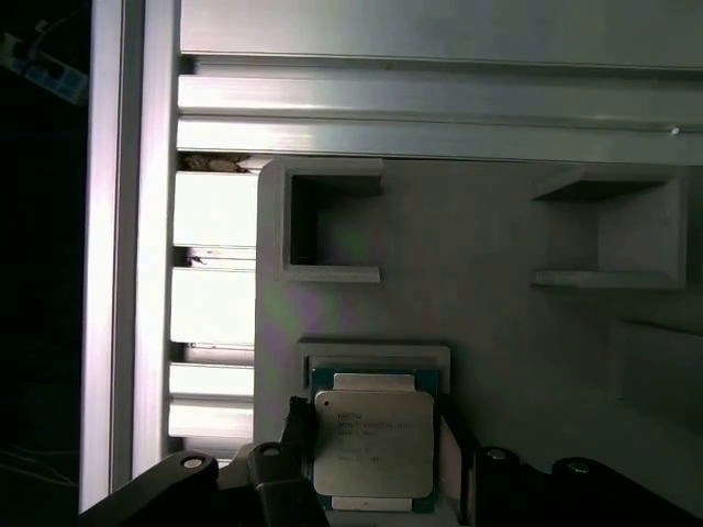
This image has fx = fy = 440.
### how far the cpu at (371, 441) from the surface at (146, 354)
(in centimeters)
10.0

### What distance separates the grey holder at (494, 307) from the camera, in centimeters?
17.1

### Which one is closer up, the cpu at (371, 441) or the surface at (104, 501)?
surface at (104, 501)

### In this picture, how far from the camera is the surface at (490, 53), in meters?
0.176

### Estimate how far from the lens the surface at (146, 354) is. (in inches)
7.1

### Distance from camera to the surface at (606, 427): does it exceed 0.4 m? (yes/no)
no

